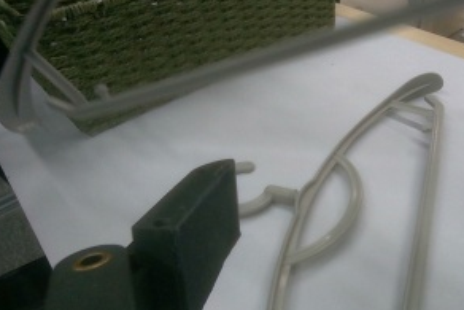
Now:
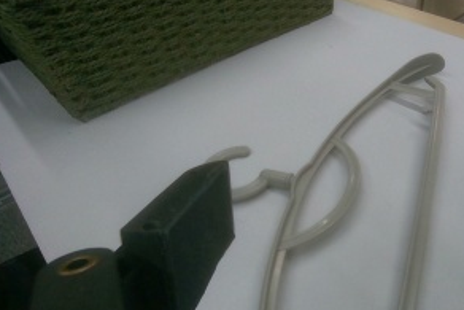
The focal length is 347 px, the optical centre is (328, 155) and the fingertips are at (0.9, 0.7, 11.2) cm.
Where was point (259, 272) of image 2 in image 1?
[264, 287]
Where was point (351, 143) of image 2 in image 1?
[353, 160]
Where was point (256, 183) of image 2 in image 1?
[261, 199]
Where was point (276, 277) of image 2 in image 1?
[282, 288]
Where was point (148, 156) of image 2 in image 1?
[154, 170]
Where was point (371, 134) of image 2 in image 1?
[372, 151]
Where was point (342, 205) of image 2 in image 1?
[345, 221]
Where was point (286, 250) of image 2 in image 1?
[291, 265]
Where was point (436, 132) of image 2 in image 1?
[435, 150]
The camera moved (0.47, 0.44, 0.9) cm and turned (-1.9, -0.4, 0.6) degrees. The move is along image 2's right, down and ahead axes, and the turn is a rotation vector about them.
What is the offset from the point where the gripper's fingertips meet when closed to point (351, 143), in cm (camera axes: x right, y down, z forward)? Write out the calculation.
Match in image 1: (353, 160)
Lens distortion: small
With the camera's turn undone = (353, 160) rotated by (1.9, 0.4, -0.6) degrees = (355, 148)
Disparity in y = 148 − 143 = 5 px, too small to triangulate
Estimated depth ≈ 31.9 cm
Right of the camera = (x − centre x) × depth ÷ focal length = (351 − 328) × 31.9 ÷ 347 = 2.1 cm
Down from the camera = (y − centre y) × depth ÷ focal length = (143 − 155) × 31.9 ÷ 347 = -1.1 cm
From the fingertips = (right, down, depth) − fingertips = (2.1, -1.1, 31.9) − (0.9, 0.7, 11.2) = (1.2, -1.8, 20.7) cm
If I closed now, would that point be between the fingertips? no
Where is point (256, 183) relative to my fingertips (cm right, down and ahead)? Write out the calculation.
Match in image 1: (261, 199)
Lens distortion: small
With the camera's turn undone = (261, 199) rotated by (1.9, 0.4, -0.6) degrees = (264, 188)
Disparity in x = 264 − 256 = 8 px, too small to triangulate
Estimated depth ≈ 27.6 cm
Right of the camera = (x − centre x) × depth ÷ focal length = (256 − 328) × 27.6 ÷ 347 = -5.7 cm
Down from the camera = (y − centre y) × depth ÷ focal length = (183 − 155) × 27.6 ÷ 347 = 2.2 cm
From the fingertips = (right, down, depth) − fingertips = (-5.7, 2.2, 27.6) − (0.9, 0.7, 11.2) = (-6.6, 1.5, 16.4) cm
If I closed now, would that point be between the fingertips? no
